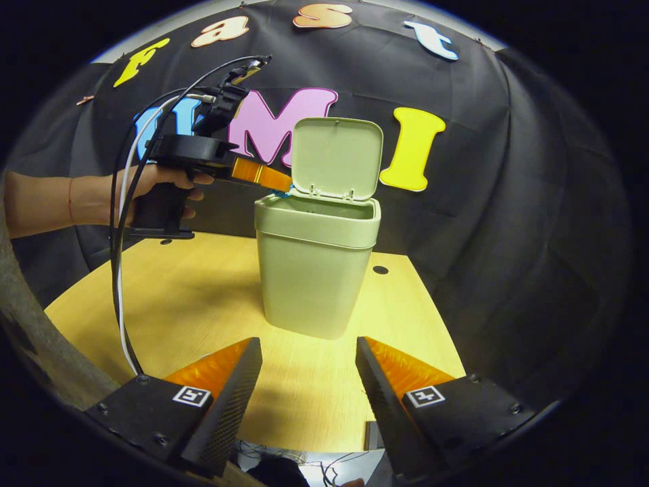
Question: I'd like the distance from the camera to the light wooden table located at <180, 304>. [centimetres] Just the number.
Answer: 41.3

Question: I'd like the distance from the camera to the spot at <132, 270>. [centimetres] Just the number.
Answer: 47.5

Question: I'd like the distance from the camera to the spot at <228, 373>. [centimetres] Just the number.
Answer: 8.6

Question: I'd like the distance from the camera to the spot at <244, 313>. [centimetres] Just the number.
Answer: 43.2

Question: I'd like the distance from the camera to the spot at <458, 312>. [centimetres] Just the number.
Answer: 69.1

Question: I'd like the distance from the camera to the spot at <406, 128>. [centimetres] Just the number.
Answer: 50.9

